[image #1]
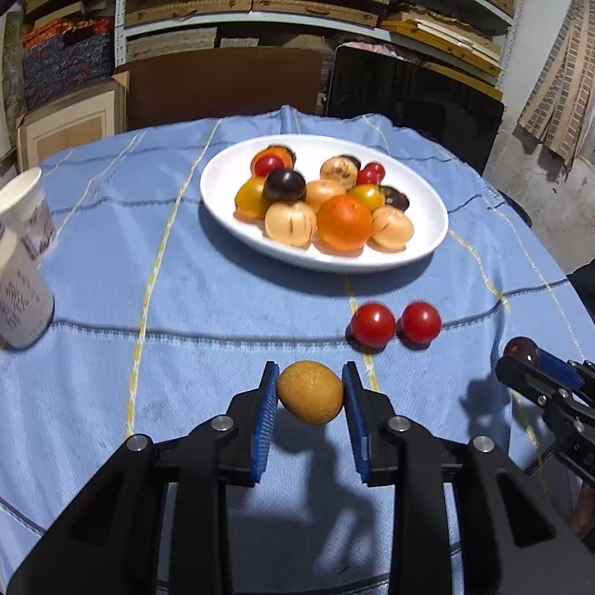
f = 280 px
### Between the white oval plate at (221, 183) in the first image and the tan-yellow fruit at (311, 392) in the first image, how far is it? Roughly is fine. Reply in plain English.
Around 24 cm.

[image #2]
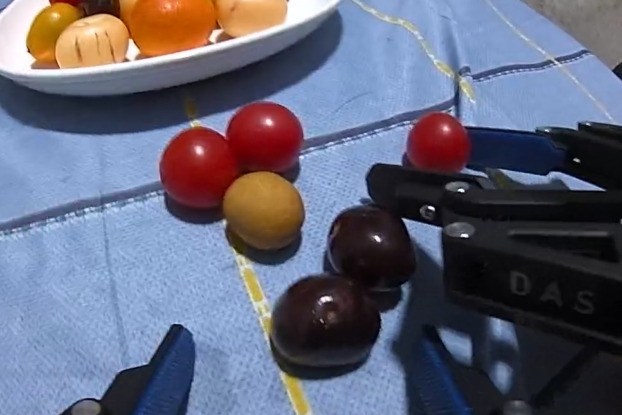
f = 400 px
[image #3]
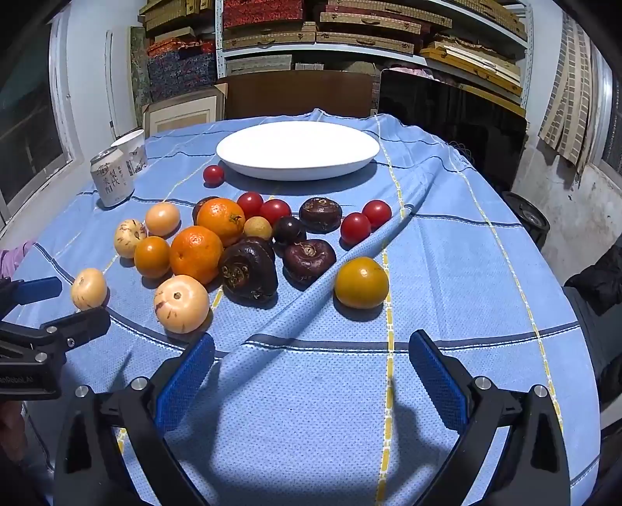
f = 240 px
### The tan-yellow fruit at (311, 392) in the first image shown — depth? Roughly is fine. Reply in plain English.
It's roughly 10 cm from the lens.

